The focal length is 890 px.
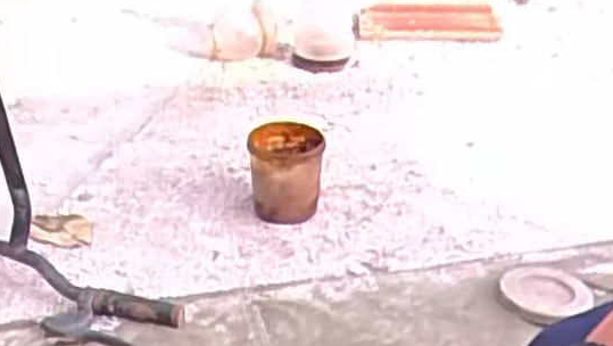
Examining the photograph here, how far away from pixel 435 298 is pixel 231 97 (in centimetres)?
76.8

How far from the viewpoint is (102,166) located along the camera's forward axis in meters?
1.507

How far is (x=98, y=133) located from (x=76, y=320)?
20.54 inches

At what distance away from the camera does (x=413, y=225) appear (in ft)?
4.486

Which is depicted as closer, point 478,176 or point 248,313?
point 248,313

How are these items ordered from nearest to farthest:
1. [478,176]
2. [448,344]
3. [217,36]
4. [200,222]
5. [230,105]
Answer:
[448,344] < [200,222] < [478,176] < [230,105] < [217,36]

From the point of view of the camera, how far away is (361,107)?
1742 mm

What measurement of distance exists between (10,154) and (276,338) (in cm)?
41.4

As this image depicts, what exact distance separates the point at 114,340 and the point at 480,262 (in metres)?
0.520

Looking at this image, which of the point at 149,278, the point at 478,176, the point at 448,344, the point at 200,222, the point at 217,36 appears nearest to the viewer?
the point at 448,344

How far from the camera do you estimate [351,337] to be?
1.125m

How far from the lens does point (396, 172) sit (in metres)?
1.512

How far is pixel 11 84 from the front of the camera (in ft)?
6.628

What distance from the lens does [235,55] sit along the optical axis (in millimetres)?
2037

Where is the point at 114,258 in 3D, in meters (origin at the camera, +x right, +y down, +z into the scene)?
(-0.280, 0.125, 1.290)

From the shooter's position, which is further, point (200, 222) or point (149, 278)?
point (200, 222)

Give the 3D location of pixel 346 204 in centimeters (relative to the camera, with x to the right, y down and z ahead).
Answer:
(6.4, 5.0, 143.2)

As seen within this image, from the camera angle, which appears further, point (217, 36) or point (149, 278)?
point (217, 36)

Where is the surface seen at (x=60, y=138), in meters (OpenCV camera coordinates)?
(-0.431, -0.061, 1.553)

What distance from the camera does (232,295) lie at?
3.990 ft

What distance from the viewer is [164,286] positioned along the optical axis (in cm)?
123.1

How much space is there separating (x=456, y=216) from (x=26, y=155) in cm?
71.9

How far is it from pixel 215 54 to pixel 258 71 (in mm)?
217
